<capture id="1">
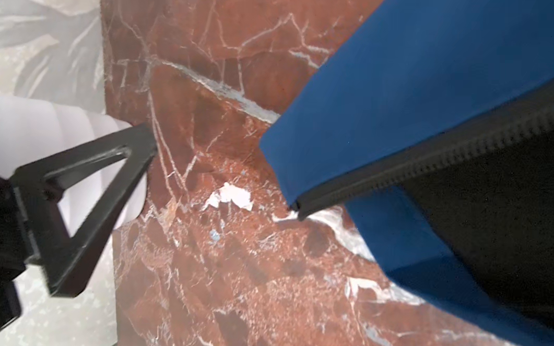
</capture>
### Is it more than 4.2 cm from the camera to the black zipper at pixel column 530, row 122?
yes

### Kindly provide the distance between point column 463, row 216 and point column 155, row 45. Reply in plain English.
My estimate is 25.2 cm.

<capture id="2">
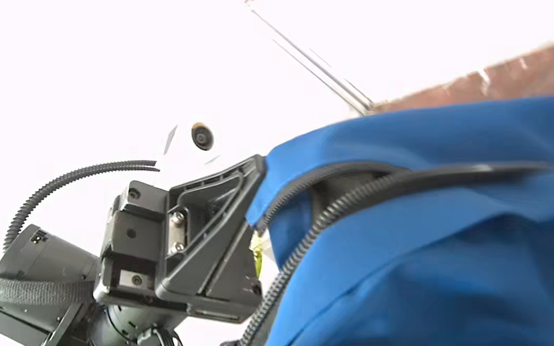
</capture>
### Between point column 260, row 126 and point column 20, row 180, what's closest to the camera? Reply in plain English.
Point column 20, row 180 is nearer.

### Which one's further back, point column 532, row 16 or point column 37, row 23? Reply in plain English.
Looks like point column 37, row 23.

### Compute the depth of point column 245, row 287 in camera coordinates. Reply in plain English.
Looks like 21.4 cm.

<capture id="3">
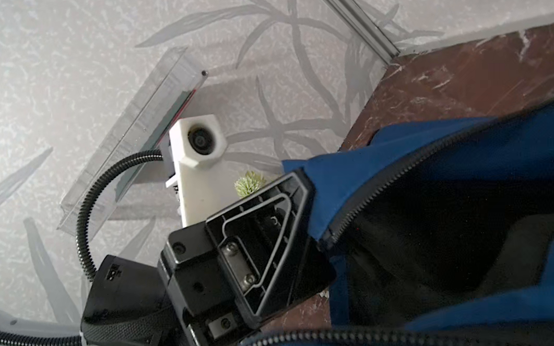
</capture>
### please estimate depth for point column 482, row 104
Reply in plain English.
Maybe 52.6 cm.

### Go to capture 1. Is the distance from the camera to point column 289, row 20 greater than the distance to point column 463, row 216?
yes

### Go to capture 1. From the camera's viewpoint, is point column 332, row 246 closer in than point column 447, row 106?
no

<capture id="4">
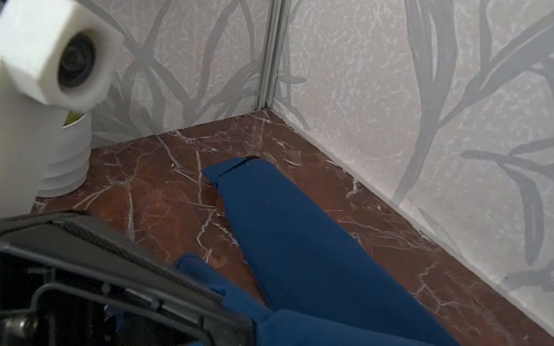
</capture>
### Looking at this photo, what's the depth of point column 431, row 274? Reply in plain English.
52.4 cm or so.

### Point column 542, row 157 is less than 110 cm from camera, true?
yes

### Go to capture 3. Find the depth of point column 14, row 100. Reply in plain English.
60.0 cm from the camera.

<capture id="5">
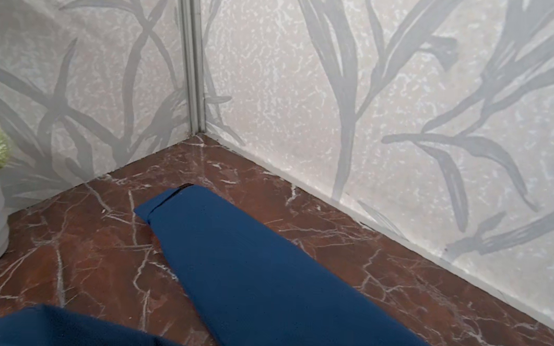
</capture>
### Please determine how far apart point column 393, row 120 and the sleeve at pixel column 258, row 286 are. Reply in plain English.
Roughly 30.6 cm in a straight line.

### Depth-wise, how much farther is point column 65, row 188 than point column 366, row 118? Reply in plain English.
by 10.2 cm

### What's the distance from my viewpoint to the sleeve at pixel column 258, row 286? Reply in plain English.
Looks like 45.2 cm.

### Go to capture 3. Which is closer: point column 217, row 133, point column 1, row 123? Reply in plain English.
Point column 217, row 133 is in front.

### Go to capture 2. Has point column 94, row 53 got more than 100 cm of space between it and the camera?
no

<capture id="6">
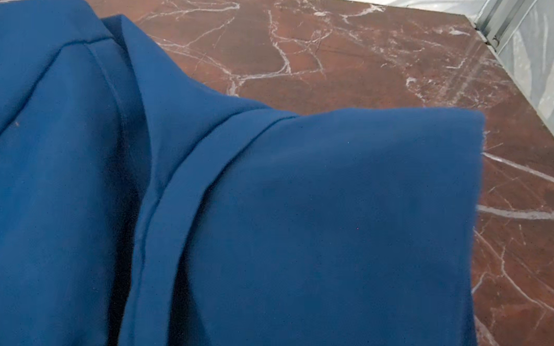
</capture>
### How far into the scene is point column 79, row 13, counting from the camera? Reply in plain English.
About 14.8 cm from the camera.

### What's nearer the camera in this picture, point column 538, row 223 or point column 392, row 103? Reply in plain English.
Closer: point column 538, row 223

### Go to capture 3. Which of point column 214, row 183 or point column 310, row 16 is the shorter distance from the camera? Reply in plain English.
Pretty sure it's point column 214, row 183.

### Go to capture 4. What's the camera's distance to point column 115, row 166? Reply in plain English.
It's roughly 57.8 cm from the lens.

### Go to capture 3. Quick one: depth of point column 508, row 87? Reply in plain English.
About 50.3 cm.

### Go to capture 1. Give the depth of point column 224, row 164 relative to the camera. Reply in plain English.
22.8 cm, roughly.

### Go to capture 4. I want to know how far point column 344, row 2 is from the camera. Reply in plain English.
65.4 cm or so.

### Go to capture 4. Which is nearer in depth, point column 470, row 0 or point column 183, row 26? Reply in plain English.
Point column 470, row 0 is closest.

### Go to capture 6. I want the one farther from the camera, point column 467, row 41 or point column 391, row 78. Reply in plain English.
Probably point column 467, row 41.

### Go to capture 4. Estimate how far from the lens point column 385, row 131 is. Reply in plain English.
That's 65.5 cm.

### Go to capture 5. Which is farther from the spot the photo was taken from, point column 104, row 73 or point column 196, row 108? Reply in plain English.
Point column 196, row 108 is the more distant one.

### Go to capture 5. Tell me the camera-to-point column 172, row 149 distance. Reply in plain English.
Looks like 74.9 cm.

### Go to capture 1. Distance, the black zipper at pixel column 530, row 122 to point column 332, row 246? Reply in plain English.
Straight line: 10.9 cm.

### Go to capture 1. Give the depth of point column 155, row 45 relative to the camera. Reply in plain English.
Depth: 28.1 cm.

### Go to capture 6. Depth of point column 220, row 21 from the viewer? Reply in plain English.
Roughly 32.3 cm from the viewpoint.

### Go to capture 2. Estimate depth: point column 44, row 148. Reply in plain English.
62.5 cm or so.

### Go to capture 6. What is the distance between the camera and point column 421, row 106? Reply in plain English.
Roughly 29.8 cm.

